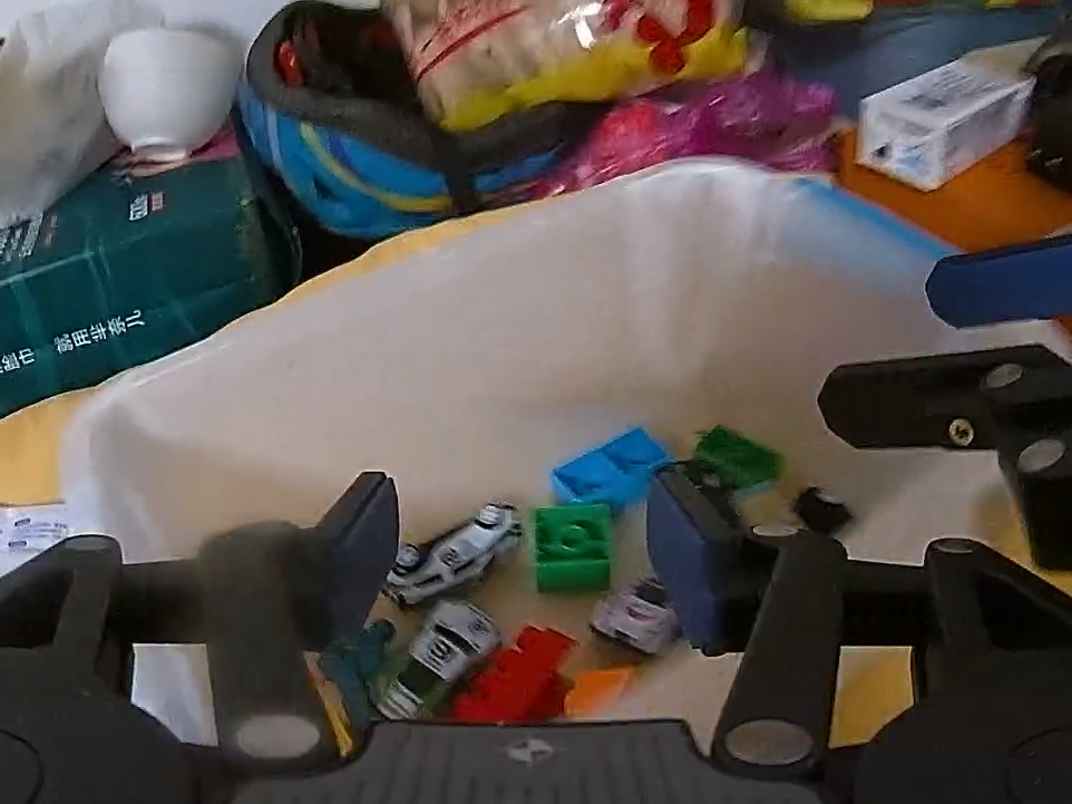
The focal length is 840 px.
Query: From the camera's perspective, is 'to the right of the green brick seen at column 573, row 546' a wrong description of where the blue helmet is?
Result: yes
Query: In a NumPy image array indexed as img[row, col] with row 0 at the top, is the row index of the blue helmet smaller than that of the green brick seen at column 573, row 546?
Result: yes
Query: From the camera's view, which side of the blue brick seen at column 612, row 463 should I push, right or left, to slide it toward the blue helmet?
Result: right
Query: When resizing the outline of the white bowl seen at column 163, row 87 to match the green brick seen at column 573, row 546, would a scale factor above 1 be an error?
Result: yes
